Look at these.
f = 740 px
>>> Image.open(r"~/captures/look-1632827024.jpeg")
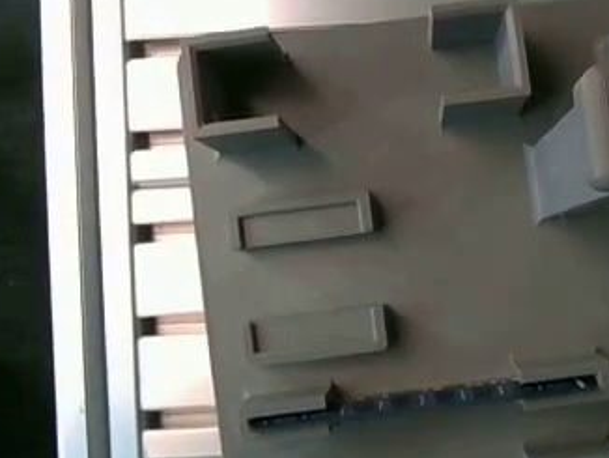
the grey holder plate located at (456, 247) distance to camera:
30.1 cm
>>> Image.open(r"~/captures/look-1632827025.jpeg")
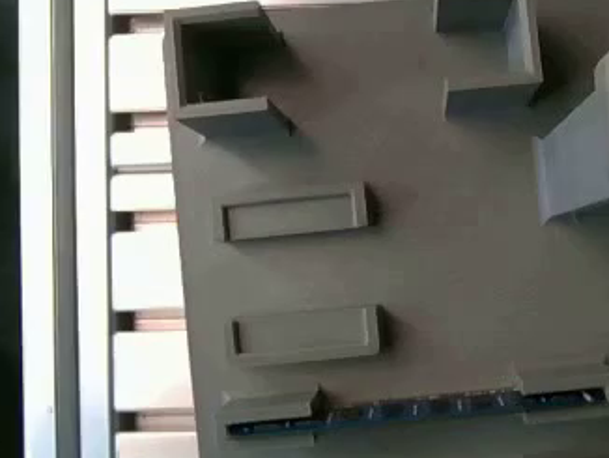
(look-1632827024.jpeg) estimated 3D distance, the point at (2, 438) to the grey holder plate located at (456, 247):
110.2 cm
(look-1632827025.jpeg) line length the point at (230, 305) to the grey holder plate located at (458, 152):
10.6 cm
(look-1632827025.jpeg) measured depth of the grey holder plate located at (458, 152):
28.1 cm
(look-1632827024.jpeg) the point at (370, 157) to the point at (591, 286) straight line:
10.6 cm
